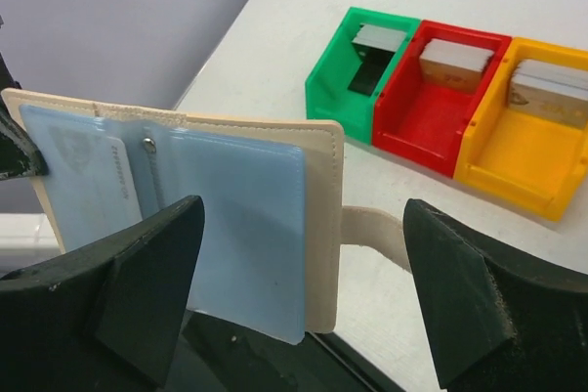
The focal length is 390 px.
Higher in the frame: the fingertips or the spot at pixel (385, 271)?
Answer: The fingertips are higher in the frame.
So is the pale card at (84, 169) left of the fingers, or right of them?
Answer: Going by the photo, left.
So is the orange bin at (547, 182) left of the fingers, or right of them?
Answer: Going by the photo, right.
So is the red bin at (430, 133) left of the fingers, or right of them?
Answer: Going by the photo, right.
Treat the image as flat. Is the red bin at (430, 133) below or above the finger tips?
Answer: The red bin at (430, 133) appears above the finger tips in the image.
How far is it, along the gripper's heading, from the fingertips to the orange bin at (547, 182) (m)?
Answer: The orange bin at (547, 182) is 0.187 m ahead.
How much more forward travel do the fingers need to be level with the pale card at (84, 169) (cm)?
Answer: That'd be 1.9 cm.
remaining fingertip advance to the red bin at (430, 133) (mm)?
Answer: I'd say 289 mm.
